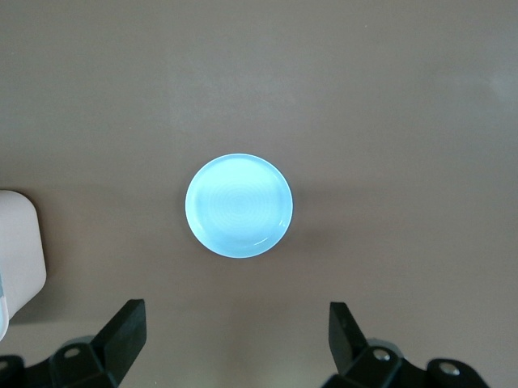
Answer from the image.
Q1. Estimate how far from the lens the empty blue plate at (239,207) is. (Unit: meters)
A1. Looks like 0.554 meters.

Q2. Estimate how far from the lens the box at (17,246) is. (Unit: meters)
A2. Looks like 0.472 meters.

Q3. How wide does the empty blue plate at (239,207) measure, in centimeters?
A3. Probably around 18.5 centimeters.

